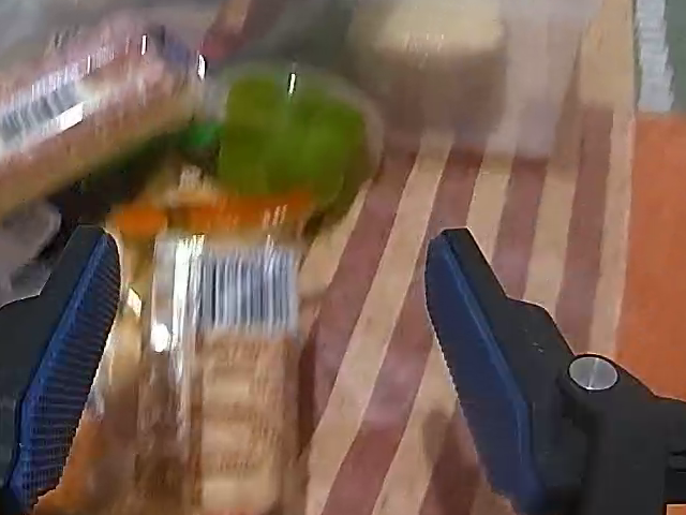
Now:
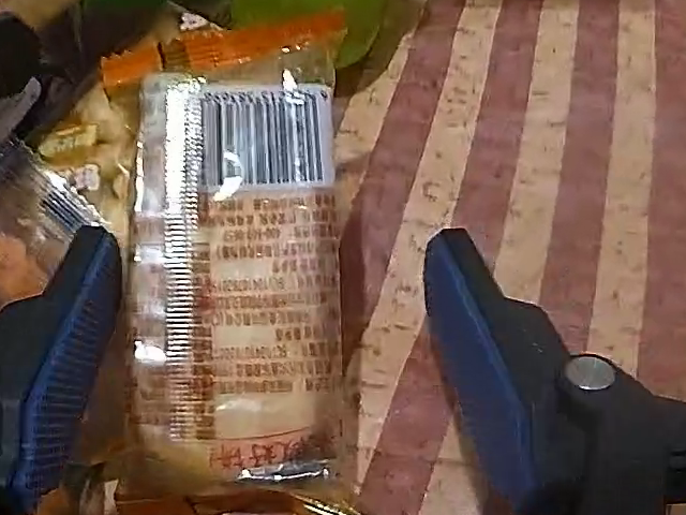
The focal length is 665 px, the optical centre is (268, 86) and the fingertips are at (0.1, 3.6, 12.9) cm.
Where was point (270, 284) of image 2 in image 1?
[247, 400]
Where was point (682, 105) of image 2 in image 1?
[588, 263]
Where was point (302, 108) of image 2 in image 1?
[277, 270]
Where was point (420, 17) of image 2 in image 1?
[375, 173]
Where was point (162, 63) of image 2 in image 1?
[169, 222]
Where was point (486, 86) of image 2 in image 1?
[424, 239]
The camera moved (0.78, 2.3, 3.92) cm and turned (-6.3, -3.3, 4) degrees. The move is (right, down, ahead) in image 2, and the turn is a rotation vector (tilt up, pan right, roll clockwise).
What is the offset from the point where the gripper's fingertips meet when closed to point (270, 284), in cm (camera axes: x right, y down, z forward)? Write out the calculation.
Match in image 1: (247, 400)
Lens distortion: large, but it mostly cancels out here
Without the rotation = (247, 400) rotated by (6.3, 3.3, -4) degrees = (304, 314)
Shift in x = 304 - 270 = 34 px
Pixels from centre = 304 - 268 = 36 px
Depth = (focal length * move right - pixels from centre * move ahead) / shift = (665 * 0.78 - 36 * 3.92) / 34 = (518.7 - 141.12) / 34 = 377.58 / 34 = 11.1 cm
Right of the camera = (x - centre x) * depth / focal length = (270 - 268) * 11.1 / 665 = 0.0 cm
Down from the camera = (y - centre y) * depth / focal length = (284 - 86) * 11.1 / 665 = 3.3 cm
From the fingertips = (right, down, depth) - fingertips = (0.0, 3.3, 11.1) - (0.1, 3.6, 12.9) = (-0.1, -0.3, -1.8) cm
If I closed now, would that point be between the fingertips? yes
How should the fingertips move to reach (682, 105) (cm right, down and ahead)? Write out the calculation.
Match in image 1: (588, 263)
Lens distortion: too large to triangulate
Depth by eye ~ 15.3 cm
Right of the camera ~ 11.1 cm
Down from the camera ~ 0.5 cm
From the fingertips = (right, down, depth) - fingertips = (11.1, 0.5, 15.3) - (0.1, 3.6, 12.9) = (11.0, -3.1, 2.4) cm
If I closed now, would that point be between the fingertips? no
